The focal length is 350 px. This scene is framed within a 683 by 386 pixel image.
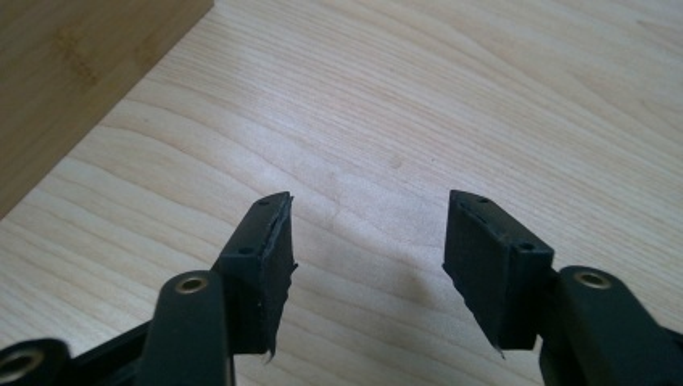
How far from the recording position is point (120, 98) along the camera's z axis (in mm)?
140

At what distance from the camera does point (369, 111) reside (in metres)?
0.15

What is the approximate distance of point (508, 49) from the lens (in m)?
0.17

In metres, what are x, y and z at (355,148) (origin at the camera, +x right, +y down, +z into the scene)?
(0.006, -0.018, 0.139)

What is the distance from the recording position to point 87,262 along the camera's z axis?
0.12m

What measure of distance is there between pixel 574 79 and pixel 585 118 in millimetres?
22

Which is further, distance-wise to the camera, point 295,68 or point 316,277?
point 295,68

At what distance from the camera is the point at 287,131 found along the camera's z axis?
14.0 centimetres

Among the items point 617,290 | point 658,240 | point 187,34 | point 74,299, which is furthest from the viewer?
point 187,34

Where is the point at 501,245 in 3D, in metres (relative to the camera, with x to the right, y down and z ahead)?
(0.033, 0.011, 0.072)

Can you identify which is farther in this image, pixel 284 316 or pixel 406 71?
pixel 406 71

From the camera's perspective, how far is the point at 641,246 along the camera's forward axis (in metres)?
0.13

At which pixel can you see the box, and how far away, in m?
[73, 73], 0.119 m

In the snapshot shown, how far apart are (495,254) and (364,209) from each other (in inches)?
2.37

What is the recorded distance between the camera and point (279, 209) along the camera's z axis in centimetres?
8.9

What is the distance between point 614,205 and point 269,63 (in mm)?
154

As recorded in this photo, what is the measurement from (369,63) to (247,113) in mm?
59

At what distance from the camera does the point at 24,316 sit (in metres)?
0.11
